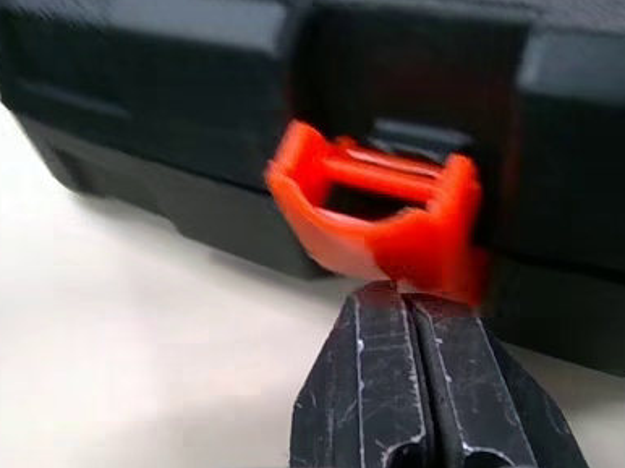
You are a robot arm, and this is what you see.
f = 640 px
Length of the small orange latch @ (408, 235) (longest side)? [inches] Number only. 1.1
Tell me how wide the small orange latch @ (408, 235) is. [inches] Number only. 0.7
Work out how far the small orange latch @ (408, 235) is from the camera's viewpoint. [inches] Number only. 3.2
